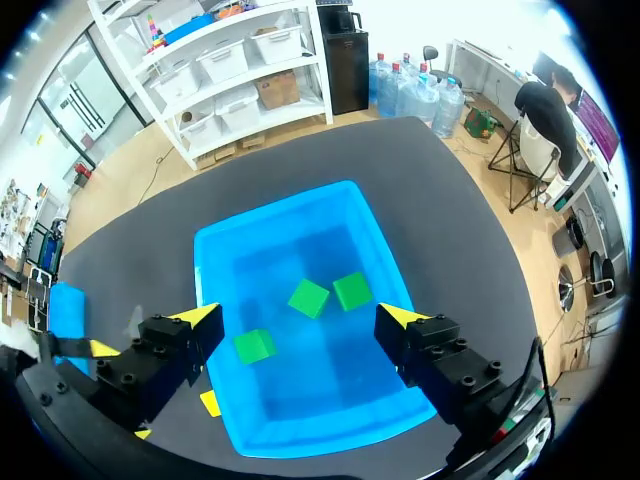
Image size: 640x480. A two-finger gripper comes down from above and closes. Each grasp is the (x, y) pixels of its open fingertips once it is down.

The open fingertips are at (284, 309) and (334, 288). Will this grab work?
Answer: No

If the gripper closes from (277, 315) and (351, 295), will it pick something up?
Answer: No

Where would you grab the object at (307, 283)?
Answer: [[291, 289], [335, 313]]

